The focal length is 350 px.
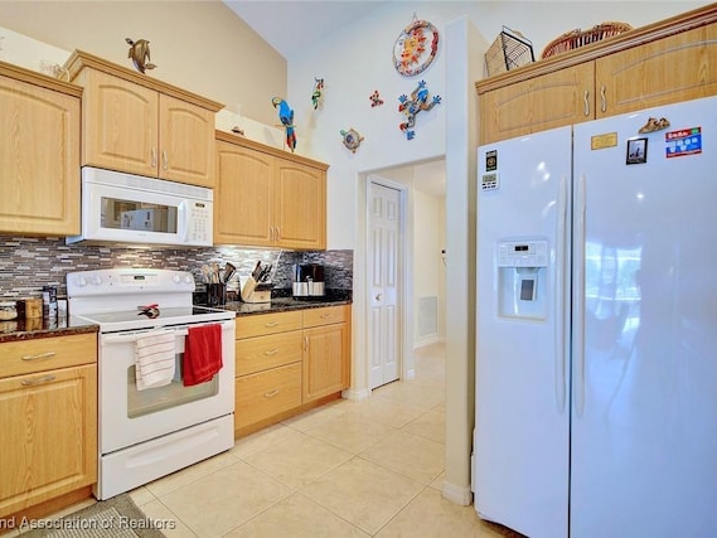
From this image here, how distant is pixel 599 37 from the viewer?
1.75 meters

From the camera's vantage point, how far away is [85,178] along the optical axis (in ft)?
6.39

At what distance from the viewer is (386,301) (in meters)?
3.73

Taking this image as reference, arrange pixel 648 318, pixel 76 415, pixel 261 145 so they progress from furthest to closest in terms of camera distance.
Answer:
pixel 261 145, pixel 76 415, pixel 648 318

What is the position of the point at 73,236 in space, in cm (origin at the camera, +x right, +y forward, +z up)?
(-169, 202, 19)

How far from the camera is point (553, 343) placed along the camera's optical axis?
1473mm

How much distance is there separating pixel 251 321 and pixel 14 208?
1438 mm

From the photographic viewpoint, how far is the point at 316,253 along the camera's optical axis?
3.64 meters

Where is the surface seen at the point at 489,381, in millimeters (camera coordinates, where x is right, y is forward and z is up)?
(605, 1645, -521)

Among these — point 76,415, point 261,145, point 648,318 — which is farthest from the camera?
point 261,145

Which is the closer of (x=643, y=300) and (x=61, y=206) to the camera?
(x=643, y=300)

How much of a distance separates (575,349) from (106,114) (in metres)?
2.70

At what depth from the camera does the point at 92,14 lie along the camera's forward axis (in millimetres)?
2386

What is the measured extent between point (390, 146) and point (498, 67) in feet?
4.10

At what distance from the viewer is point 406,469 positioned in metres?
2.19

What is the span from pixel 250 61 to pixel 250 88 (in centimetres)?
28

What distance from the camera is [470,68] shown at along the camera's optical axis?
187 cm

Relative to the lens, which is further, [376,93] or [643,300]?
[376,93]

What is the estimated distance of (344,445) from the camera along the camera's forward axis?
2459 millimetres

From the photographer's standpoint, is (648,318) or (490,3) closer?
(648,318)

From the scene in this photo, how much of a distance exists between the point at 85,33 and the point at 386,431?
11.7 ft

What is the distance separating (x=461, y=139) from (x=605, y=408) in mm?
1376

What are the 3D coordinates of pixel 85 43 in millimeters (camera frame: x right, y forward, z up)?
(-1879, 2350, 1546)
